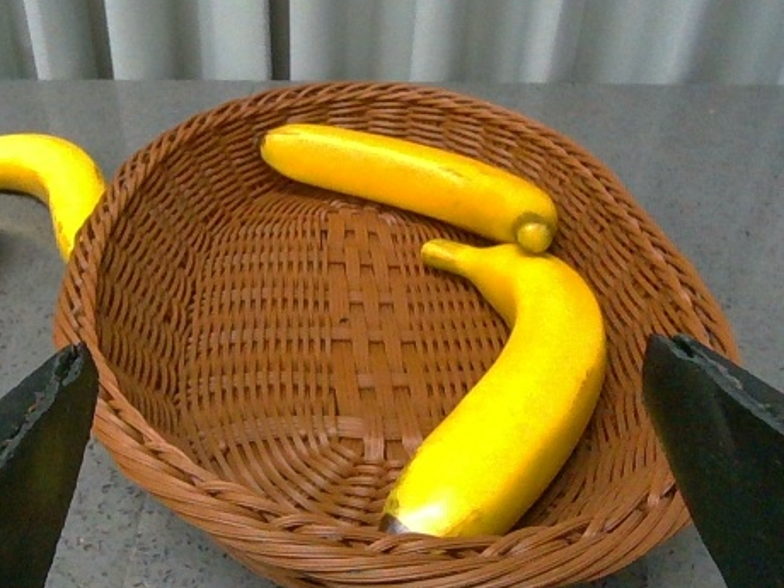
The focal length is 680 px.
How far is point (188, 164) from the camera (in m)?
0.382
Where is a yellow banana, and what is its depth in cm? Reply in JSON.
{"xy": [447, 186], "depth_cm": 36.8}
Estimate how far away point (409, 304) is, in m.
0.334
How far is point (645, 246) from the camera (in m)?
0.293
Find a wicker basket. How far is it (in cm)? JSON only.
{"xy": [265, 316], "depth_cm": 32.7}
